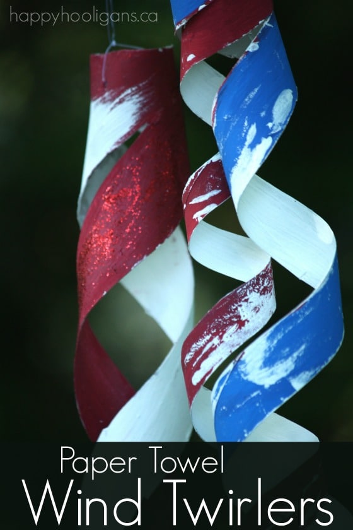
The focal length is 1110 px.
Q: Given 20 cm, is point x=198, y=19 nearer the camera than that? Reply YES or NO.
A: NO.
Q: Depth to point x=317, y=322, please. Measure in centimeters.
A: 46.9 cm.
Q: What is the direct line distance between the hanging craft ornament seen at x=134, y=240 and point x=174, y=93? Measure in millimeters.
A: 77 mm.
